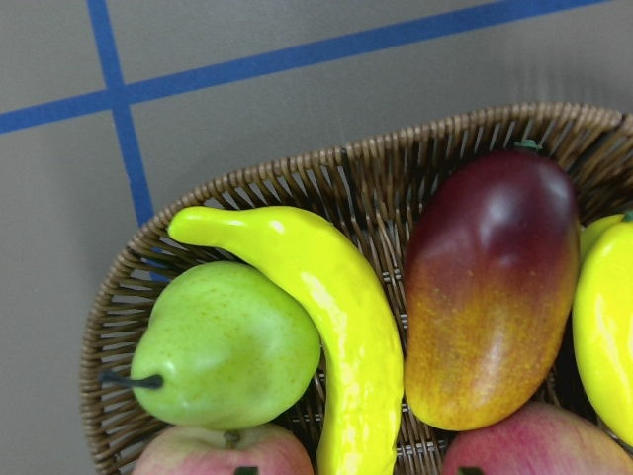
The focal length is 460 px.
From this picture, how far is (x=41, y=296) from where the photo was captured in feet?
0.843

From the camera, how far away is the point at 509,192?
16.7 cm

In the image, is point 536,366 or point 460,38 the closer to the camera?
point 536,366

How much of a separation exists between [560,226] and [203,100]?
17.2 centimetres

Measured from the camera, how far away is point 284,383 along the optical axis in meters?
0.184

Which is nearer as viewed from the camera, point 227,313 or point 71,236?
point 227,313

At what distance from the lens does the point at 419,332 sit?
0.185 meters

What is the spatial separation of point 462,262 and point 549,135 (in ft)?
0.212

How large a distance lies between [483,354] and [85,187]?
211mm

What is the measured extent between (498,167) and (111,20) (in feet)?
0.648

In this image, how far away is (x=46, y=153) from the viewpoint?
24.2 centimetres

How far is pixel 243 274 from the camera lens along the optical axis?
192 mm

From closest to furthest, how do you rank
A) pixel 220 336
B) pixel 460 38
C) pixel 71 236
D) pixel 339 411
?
pixel 220 336
pixel 339 411
pixel 460 38
pixel 71 236

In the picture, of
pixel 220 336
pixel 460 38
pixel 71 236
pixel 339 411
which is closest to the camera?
pixel 220 336

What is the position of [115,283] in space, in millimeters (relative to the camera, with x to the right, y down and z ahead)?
(-91, 21, 206)

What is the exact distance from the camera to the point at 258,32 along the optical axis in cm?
22.1

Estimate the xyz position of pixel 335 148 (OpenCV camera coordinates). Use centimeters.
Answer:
(0.8, -3.5, 18.4)

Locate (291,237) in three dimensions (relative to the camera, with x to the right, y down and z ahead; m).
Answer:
(-0.010, 0.001, 0.183)

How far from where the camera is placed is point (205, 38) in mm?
224

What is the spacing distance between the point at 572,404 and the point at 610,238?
9.5 cm

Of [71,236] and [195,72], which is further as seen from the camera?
[71,236]

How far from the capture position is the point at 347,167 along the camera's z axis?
19.0 cm

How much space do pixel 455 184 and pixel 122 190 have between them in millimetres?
169
